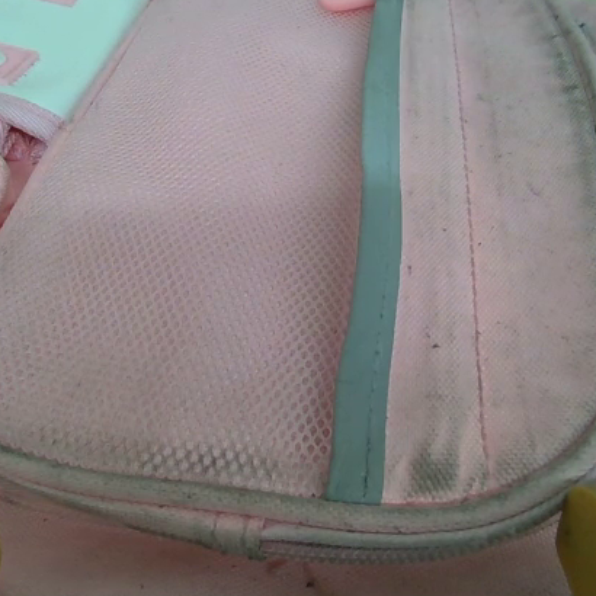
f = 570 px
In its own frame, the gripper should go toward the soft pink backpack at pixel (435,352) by 1.2 inches to the right and 0.6 inches up.
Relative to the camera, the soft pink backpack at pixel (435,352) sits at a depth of 4.5 inches.
